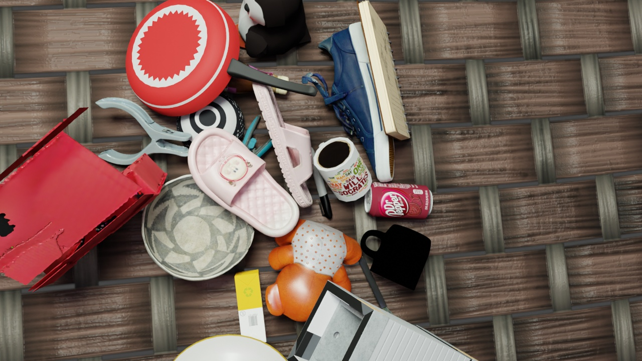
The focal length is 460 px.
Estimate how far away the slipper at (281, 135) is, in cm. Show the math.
Edge pixels: (266, 85), (309, 206)
Real span across the view ≈ 22.2 cm
Span in pixels = √((309 − 266)² + (206 − 85)²) = 128 px
Distance from the camera = focal length × real span ÷ span in pixels = 460 × 22.2 ÷ 128 = 79.8 cm
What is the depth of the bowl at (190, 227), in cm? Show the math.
Edge pixels: (154, 199), (233, 267)
Real span across the view ≈ 17.6 cm
Span in pixels = √((233 − 154)² + (267 − 199)²) = 104 px
Distance from the camera = focal length × real span ÷ span in pixels = 460 × 17.6 ÷ 104 = 77.8 cm
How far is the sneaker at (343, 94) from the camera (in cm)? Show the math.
Edge pixels: (339, 31), (381, 181)
Real span across the view ≈ 28.4 cm
Span in pixels = √((381 − 339)² + (181 − 31)²) = 156 px
Distance from the camera = focal length × real span ÷ span in pixels = 460 × 28.4 ÷ 156 = 83.7 cm
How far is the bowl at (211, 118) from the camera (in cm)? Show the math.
Edge pixels: (176, 119), (244, 121)
Real span across the view ≈ 11.9 cm
Span in pixels = √((244 − 176)² + (121 − 119)²) = 68 px
Distance from the camera = focal length × real span ÷ span in pixels = 460 × 11.9 ÷ 68 = 80.5 cm
